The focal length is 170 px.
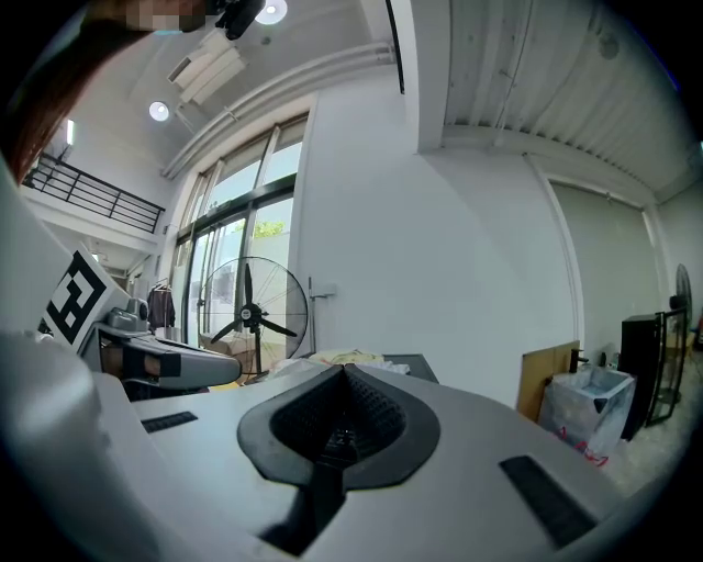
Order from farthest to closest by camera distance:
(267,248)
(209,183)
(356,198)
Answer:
(209,183) → (267,248) → (356,198)

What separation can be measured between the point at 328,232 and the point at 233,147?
136.07 inches

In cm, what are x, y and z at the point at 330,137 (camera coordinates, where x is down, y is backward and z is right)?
(-150.9, -141.7, -20.6)

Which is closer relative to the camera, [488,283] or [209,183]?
[488,283]

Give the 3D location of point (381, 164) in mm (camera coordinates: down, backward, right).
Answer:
(-986, -1212, 268)

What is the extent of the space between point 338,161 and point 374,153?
325 mm

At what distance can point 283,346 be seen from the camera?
121.6 centimetres

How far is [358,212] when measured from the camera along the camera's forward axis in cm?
119.2

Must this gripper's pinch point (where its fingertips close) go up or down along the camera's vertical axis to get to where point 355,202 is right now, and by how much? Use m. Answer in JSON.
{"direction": "up", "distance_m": 0.665}

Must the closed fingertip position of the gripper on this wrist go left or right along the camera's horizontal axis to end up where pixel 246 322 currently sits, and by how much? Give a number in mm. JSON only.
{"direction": "left", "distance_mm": 651}

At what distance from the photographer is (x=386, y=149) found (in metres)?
1.224

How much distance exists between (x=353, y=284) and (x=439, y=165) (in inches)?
47.30

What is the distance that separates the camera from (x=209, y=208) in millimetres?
2112

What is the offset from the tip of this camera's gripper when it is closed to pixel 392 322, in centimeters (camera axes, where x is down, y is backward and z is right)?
(20.6, -91.9, 28.0)

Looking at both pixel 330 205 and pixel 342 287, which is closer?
pixel 342 287

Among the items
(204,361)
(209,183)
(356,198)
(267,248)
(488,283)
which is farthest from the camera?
(209,183)

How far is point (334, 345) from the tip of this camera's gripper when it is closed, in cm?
106.7

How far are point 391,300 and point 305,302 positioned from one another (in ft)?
1.810

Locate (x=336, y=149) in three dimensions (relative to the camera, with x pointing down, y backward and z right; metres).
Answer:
(-1.273, -1.356, -0.126)

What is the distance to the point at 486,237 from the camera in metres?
0.944

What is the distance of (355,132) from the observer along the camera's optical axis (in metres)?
1.344

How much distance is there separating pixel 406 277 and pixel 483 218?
28.76 inches

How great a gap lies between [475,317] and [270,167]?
292.0cm

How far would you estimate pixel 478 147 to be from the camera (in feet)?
3.371

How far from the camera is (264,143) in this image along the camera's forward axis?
2.202 metres

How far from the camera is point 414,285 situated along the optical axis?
40.27 inches
